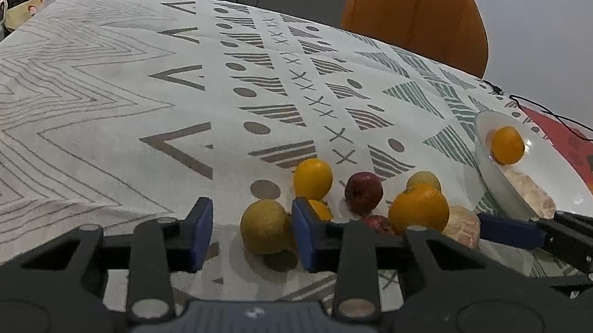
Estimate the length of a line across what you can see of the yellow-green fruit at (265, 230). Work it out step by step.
True span ≈ 2.6 cm
Edge pixels: (263, 199), (267, 253)
Span in the image = sqrt((267 - 263)^2 + (253 - 199)^2) = 54 px
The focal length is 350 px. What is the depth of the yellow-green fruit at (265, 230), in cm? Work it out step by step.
Depth = focal length * true span / span in the image = 350 * 2.6 / 54 = 16.9 cm
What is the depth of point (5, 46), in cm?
24.1
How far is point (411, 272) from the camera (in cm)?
7.7
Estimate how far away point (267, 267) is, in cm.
16.2
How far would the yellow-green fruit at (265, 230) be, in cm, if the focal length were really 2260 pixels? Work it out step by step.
Depth = focal length * true span / span in the image = 2260 * 2.6 / 54 = 108.8 cm
